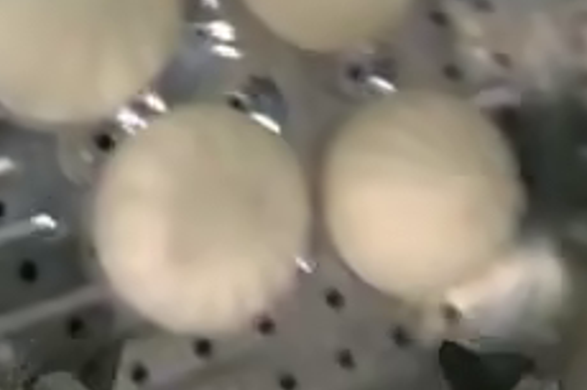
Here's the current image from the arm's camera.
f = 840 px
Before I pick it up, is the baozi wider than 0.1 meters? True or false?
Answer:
False
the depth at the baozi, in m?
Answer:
0.26 meters
